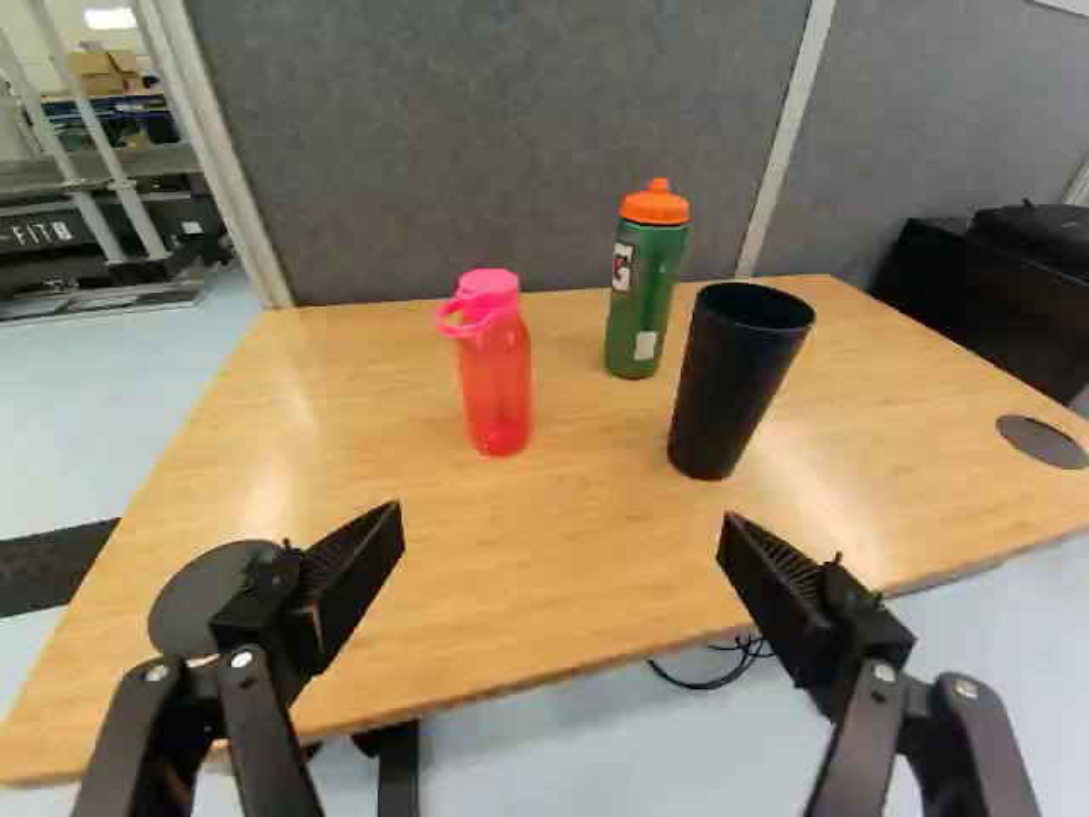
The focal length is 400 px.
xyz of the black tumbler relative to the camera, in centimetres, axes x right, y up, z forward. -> [13.6, 3.3, 32.0]
